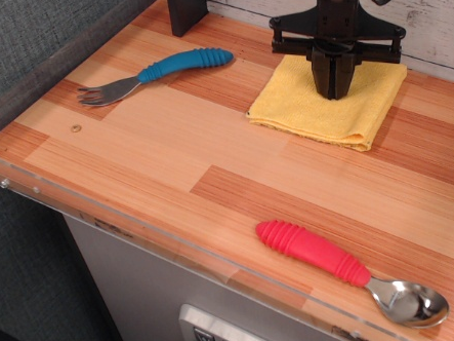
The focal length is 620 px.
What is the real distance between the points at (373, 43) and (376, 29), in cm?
1.8
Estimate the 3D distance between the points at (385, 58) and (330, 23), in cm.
5.7
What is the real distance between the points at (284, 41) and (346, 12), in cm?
6.3
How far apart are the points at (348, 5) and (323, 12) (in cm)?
2.0
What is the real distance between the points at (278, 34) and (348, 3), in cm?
6.8
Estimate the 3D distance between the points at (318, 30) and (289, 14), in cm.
3.1
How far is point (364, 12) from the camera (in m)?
0.482
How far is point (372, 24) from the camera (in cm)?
47.4
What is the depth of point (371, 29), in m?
0.470
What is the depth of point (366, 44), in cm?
48.6
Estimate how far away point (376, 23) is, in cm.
47.4
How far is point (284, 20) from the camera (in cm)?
47.7
